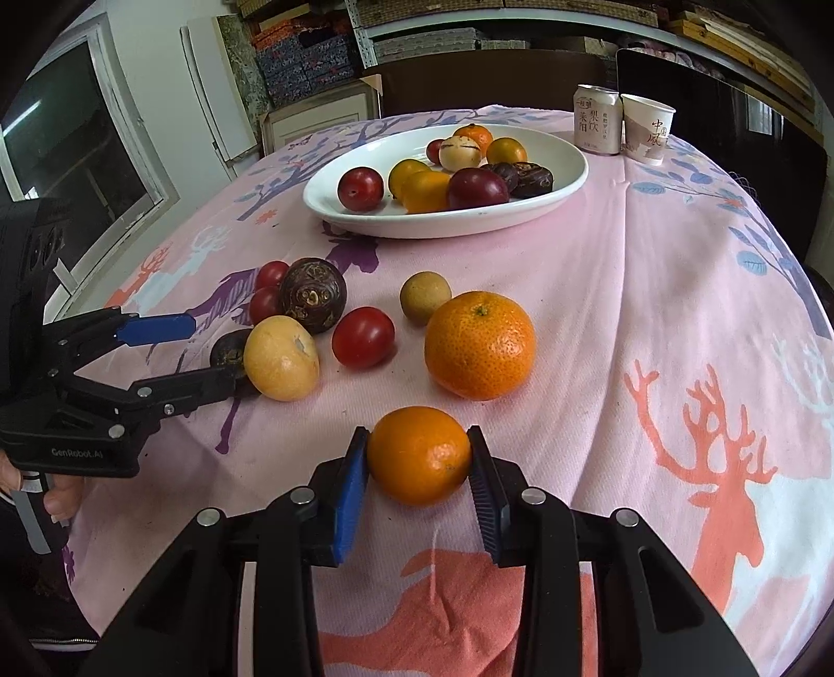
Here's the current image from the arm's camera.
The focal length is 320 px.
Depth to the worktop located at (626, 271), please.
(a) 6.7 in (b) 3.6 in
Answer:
a
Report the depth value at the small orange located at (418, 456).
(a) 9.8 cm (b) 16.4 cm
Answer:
a
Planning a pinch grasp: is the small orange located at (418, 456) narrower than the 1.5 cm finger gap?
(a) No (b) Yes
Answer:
a
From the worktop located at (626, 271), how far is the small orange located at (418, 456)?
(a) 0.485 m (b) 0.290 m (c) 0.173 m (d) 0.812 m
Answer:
c
